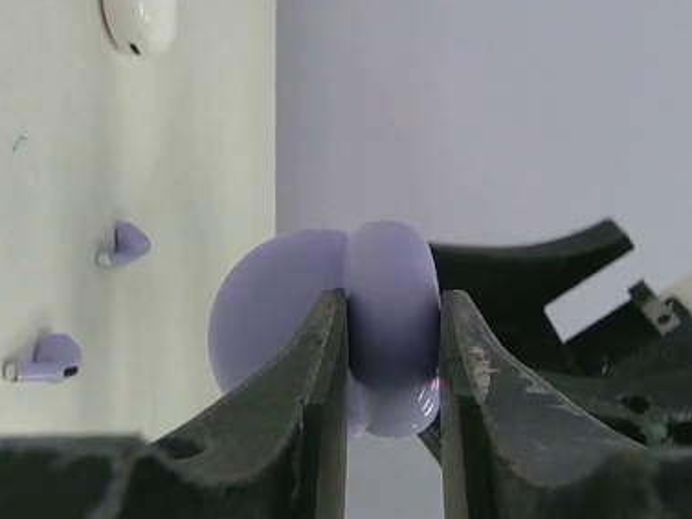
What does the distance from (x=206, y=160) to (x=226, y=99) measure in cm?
7.6

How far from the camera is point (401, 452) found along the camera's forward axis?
81.8cm

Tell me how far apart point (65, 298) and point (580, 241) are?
0.695 feet

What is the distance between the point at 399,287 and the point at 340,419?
5.7 centimetres

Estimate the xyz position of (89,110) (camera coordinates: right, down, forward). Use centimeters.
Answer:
(-10.0, -5.8, 28.5)

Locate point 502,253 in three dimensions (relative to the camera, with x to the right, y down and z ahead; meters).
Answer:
(0.068, -0.003, 0.307)

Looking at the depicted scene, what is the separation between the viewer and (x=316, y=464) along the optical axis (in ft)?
0.228

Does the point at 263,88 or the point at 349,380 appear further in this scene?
the point at 263,88

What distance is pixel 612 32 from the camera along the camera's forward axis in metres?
0.755

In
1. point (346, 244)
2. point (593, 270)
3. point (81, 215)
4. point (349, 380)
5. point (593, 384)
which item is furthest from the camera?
point (593, 270)

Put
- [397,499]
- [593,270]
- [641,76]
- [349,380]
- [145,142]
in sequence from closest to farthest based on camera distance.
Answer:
[349,380], [593,270], [145,142], [641,76], [397,499]

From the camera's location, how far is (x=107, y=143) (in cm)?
30.4

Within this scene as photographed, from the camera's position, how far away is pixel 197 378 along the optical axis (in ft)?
1.477

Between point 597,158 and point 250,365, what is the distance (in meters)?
0.691

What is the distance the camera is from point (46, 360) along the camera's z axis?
24.7 cm

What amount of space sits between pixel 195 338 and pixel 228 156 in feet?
0.485

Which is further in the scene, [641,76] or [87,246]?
[641,76]

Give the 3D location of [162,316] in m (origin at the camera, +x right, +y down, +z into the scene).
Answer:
(-0.094, 0.029, 0.382)

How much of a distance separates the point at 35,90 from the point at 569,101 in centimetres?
64.0

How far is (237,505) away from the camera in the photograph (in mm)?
47

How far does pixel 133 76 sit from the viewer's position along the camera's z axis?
0.331 metres

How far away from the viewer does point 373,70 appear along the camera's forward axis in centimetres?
78.4

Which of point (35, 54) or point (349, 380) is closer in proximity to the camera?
point (349, 380)
